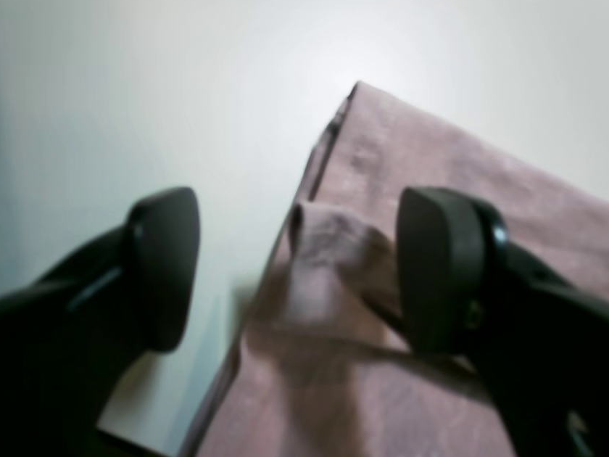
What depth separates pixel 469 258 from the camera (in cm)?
7.7

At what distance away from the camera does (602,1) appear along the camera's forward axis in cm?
19.4

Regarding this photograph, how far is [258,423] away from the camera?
0.137 m

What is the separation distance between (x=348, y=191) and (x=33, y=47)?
0.432 feet

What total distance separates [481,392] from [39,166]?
7.39 inches

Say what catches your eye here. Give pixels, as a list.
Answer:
- cloth [483, 191]

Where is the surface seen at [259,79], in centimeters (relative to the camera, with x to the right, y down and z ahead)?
(-1.8, -6.0, 16.1)

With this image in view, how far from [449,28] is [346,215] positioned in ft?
0.345

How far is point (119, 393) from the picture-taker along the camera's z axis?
0.136 metres

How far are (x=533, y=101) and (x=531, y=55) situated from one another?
22 mm

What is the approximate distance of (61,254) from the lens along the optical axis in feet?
0.460

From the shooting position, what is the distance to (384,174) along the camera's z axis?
6.24 inches

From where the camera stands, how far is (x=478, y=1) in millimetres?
183

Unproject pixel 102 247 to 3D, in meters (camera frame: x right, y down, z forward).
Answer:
(-0.041, 0.004, 0.079)

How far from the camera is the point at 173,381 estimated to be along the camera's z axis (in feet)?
0.459
